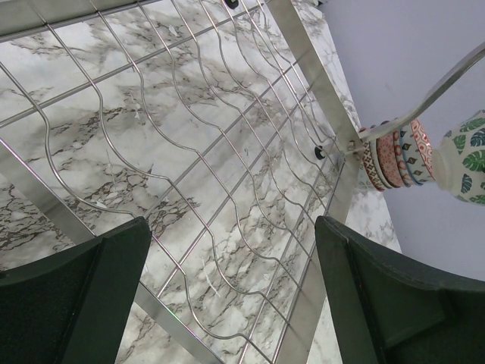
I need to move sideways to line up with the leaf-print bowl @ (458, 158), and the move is 24.6 cm to the right.
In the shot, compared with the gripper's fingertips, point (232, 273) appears lower.
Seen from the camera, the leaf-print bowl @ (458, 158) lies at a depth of 32.6 cm.
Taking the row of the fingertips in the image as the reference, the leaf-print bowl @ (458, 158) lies above it.
